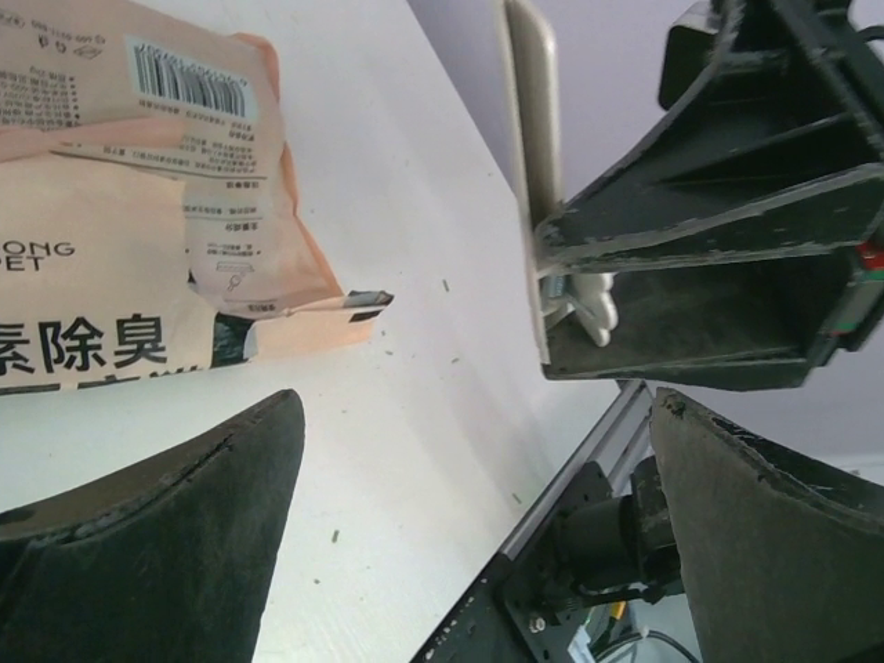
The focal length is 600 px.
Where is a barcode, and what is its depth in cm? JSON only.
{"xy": [171, 76], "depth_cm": 31.2}
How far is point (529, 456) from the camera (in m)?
0.495
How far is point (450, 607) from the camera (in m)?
0.367
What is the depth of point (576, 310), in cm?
17.9
